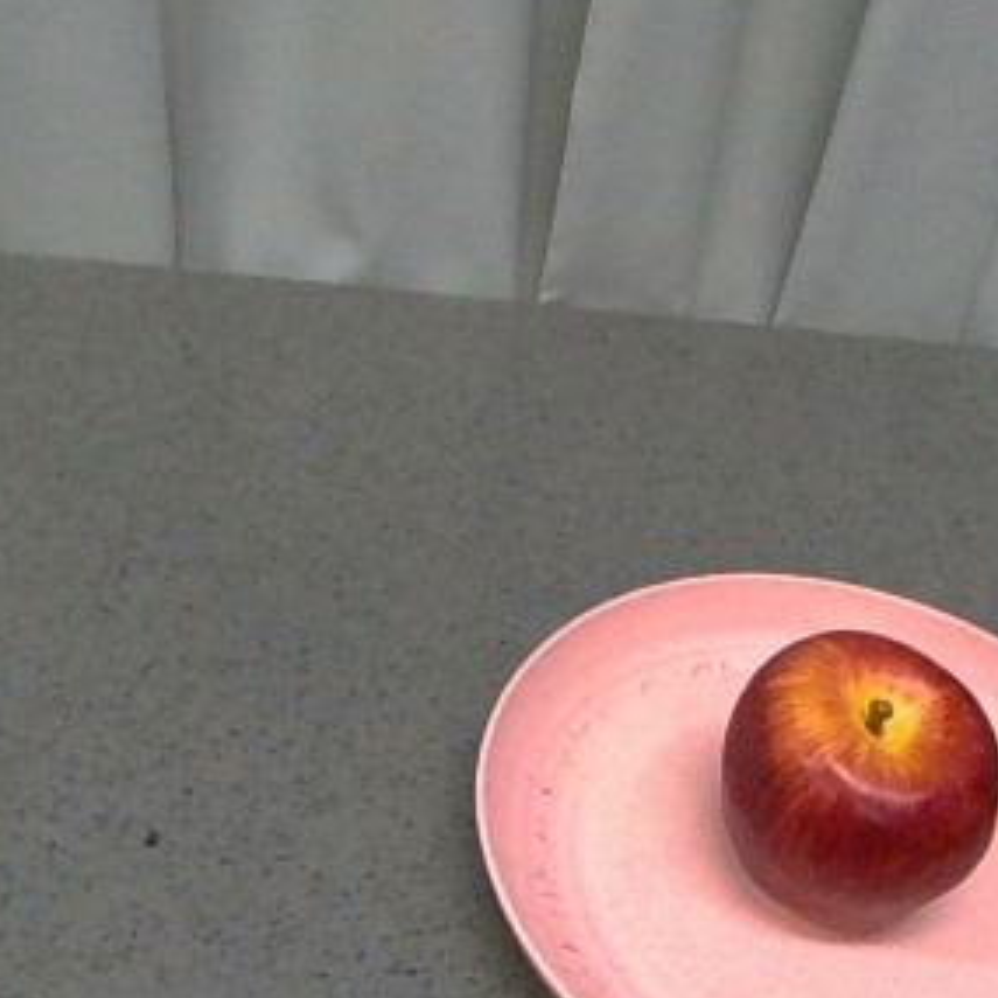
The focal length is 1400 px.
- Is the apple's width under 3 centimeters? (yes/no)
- no
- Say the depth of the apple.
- 38.6 centimeters
